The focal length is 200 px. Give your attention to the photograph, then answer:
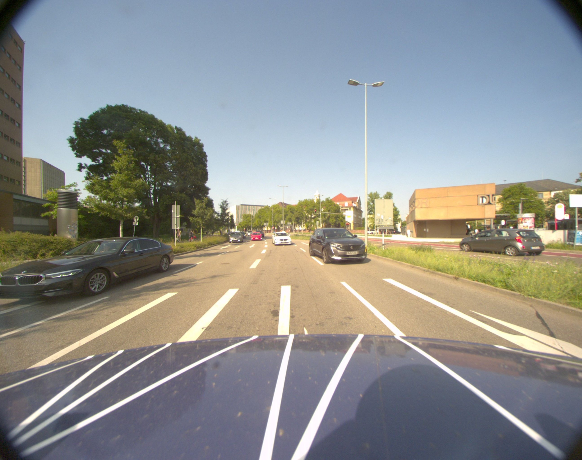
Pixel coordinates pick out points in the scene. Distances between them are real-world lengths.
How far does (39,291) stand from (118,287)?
2.07 m

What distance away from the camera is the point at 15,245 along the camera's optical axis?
10987 mm

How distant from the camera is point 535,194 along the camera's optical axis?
3100 inches

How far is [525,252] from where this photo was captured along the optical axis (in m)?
10.2

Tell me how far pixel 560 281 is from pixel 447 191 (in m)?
30.1

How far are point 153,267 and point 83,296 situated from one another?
2682 mm

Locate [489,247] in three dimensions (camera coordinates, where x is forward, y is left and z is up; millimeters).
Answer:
(11901, -11487, -901)

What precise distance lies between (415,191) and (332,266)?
28982 mm

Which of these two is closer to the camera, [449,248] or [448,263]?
[448,263]

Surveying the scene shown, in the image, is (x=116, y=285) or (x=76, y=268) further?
(x=116, y=285)

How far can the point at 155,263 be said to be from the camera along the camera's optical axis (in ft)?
25.3

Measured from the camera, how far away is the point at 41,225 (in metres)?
22.2

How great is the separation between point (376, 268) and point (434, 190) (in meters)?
29.1

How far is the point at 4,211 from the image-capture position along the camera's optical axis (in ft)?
56.7

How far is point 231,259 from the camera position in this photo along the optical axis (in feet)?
41.0

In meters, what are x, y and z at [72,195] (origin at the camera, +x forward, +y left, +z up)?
(13.83, 14.87, 2.46)

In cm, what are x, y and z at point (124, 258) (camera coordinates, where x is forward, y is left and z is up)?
(622, 510, -79)

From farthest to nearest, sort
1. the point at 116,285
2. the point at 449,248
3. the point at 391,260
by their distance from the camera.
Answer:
the point at 449,248
the point at 391,260
the point at 116,285

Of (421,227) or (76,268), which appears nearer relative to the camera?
(76,268)

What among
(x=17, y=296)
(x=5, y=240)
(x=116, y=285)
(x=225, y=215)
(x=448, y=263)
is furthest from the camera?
(x=225, y=215)

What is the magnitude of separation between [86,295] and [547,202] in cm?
12475

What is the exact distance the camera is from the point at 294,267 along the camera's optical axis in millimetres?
9114

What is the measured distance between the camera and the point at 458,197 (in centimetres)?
2897
